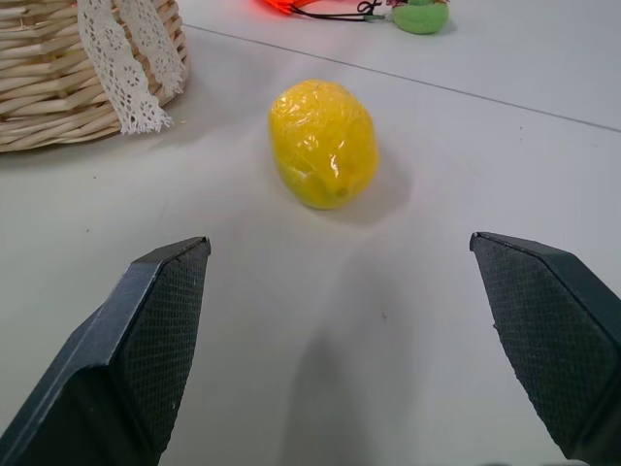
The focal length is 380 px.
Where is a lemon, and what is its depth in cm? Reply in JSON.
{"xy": [324, 143], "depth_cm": 17.2}
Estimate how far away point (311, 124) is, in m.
0.175
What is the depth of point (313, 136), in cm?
17.3
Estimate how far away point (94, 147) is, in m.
0.231
